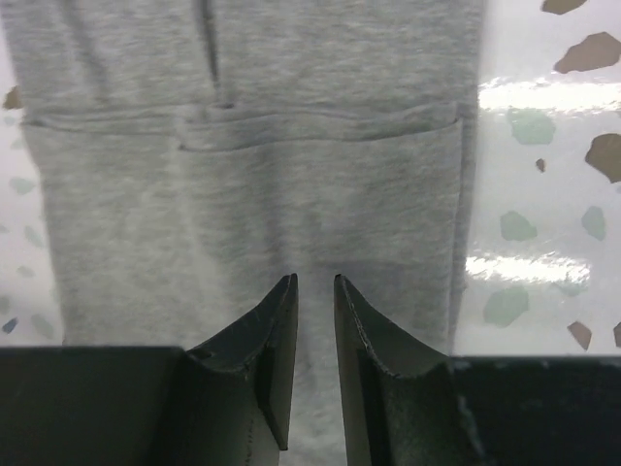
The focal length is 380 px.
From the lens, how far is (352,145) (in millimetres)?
148

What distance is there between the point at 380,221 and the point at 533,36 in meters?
0.085

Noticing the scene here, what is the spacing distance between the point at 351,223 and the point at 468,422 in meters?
0.130

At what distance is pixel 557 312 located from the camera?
0.519ft

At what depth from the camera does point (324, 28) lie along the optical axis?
14.7 centimetres

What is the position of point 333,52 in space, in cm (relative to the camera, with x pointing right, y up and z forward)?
(0.6, 7.3, 14.9)

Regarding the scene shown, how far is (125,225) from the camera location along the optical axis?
7.32 inches

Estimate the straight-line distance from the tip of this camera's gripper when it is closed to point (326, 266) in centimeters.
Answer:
1.9

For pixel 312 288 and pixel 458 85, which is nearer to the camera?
pixel 458 85

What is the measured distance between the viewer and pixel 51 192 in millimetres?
189

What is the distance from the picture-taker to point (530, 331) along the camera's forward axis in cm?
16.3

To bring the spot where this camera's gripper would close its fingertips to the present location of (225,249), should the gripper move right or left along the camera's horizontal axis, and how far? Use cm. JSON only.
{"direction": "left", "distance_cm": 3.9}

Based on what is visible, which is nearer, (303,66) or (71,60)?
(303,66)

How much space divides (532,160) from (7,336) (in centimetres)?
30.7

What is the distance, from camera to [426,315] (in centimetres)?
16.2

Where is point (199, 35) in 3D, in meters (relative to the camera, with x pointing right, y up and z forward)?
(-0.050, 0.086, 0.159)

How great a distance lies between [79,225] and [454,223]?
17.9 centimetres

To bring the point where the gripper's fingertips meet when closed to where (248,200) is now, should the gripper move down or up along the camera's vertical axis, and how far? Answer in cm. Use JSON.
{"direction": "up", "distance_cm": 3.4}

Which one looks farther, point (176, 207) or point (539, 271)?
point (176, 207)

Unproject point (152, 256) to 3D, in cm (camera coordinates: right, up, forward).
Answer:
(-8.1, -0.9, 18.7)

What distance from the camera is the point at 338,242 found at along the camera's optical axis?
16.2 centimetres

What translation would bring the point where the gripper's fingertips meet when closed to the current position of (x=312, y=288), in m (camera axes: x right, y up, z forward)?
(-0.001, -0.004, 0.022)

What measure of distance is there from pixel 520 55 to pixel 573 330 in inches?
4.43

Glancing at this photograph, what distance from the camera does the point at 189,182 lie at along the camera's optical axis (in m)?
0.161
